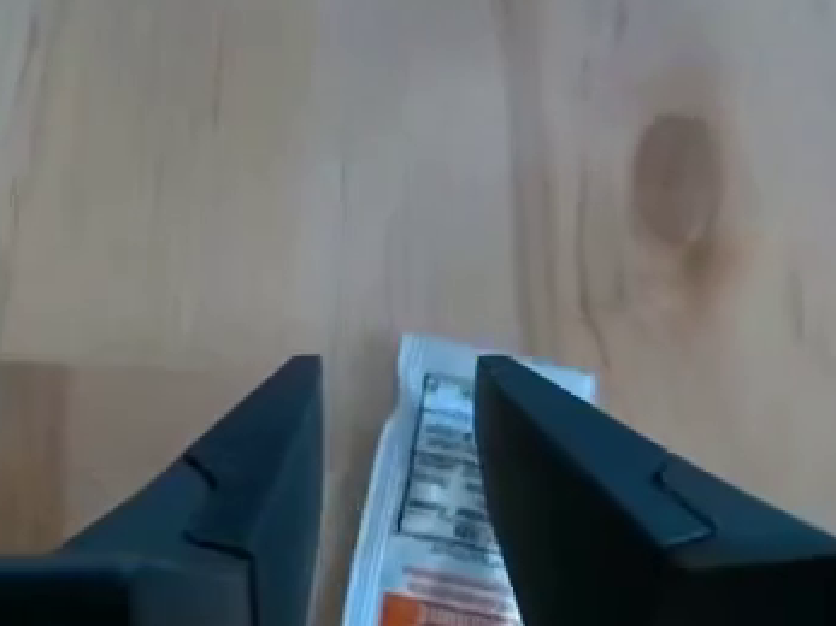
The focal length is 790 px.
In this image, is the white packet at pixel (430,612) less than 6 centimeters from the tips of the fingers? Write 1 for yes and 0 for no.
1
